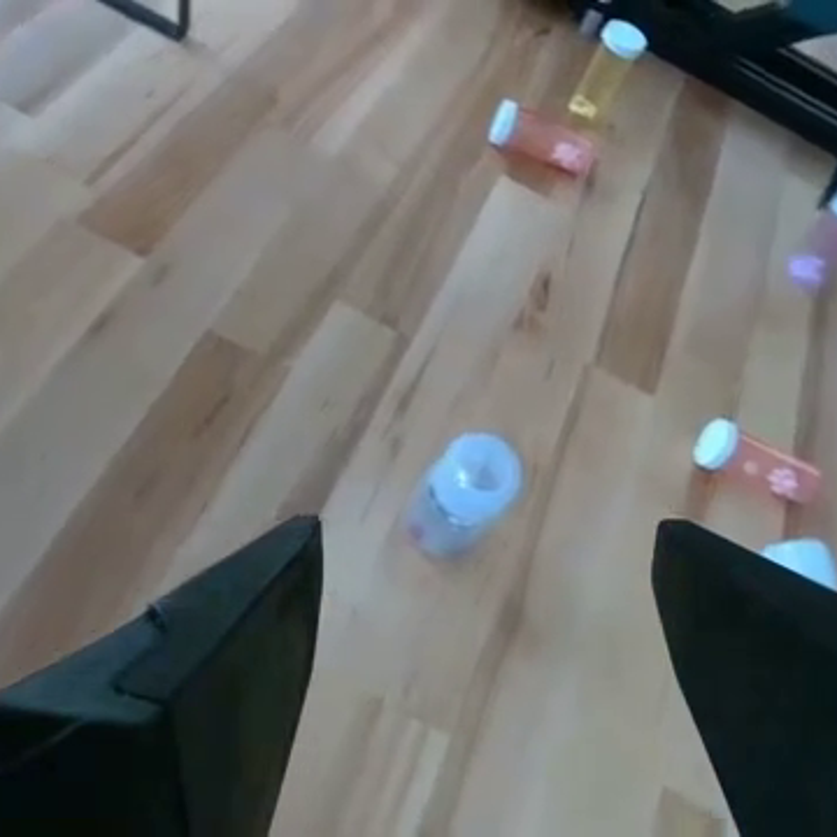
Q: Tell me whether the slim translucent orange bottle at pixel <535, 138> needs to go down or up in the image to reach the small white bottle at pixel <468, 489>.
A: Down.
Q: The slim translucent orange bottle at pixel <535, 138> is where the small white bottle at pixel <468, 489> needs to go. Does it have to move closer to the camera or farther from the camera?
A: Farther.
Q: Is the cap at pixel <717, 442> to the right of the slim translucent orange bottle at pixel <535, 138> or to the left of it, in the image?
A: Right.
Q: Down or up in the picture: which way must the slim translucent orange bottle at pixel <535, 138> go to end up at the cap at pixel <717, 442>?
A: Down.
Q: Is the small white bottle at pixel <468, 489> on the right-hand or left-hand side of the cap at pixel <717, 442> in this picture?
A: Left.
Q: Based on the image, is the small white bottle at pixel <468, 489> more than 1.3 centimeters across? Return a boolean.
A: True
